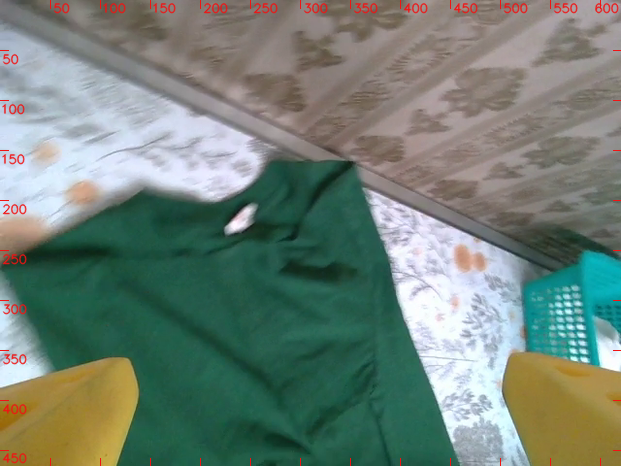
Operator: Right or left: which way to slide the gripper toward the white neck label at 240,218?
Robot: left
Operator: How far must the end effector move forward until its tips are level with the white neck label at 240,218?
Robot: 252 mm
